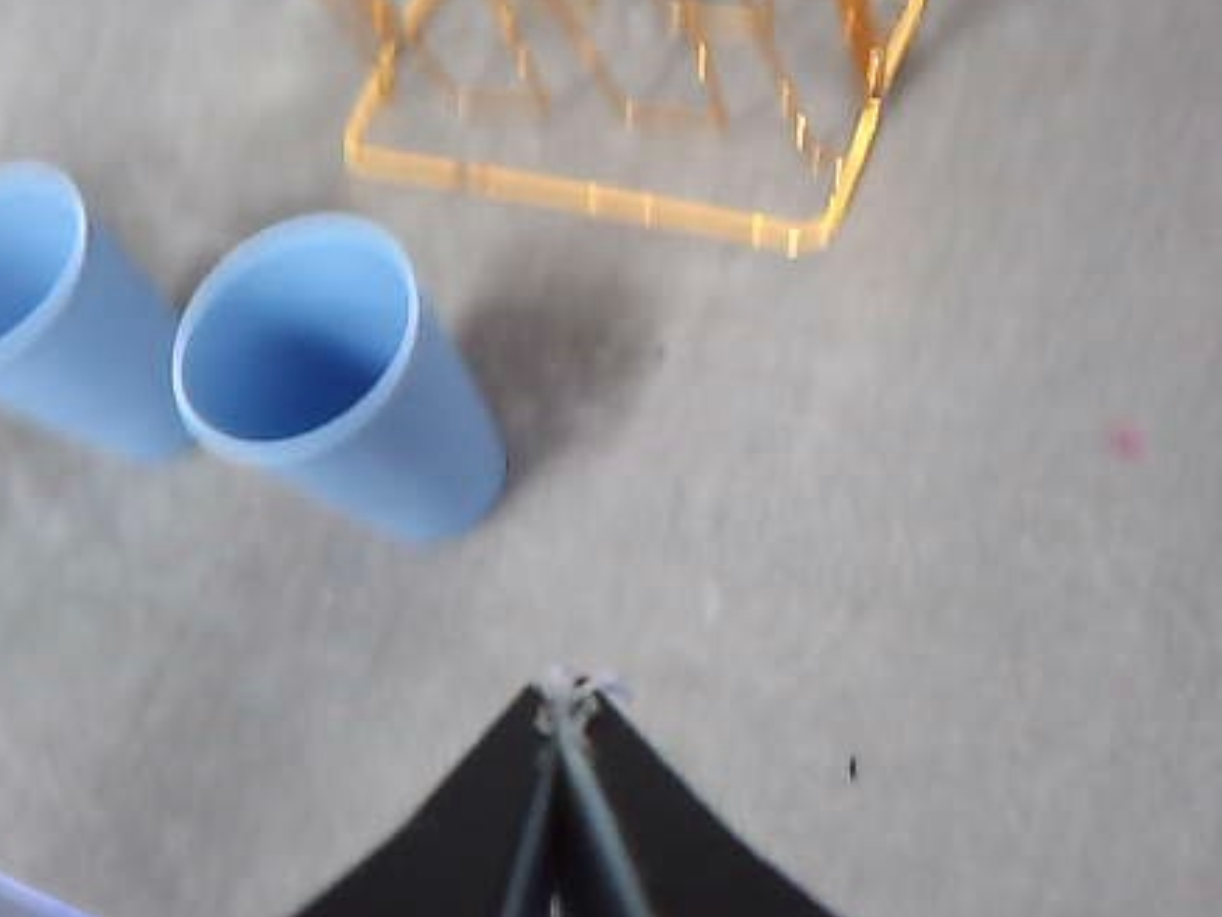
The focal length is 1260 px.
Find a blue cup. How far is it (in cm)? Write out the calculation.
Location: (317, 370)
Edges: (245, 244), (400, 534)
Size in the image = sqrt((400 - 245)^2 + (534 - 244)^2) = 329 px
Physical size: about 11.0 cm
Distance = focal length * physical size / size in the image = 1260 * 11.0 / 329 = 42.1 cm
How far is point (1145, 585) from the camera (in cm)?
37.6
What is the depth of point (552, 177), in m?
0.514
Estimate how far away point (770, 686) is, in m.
0.401
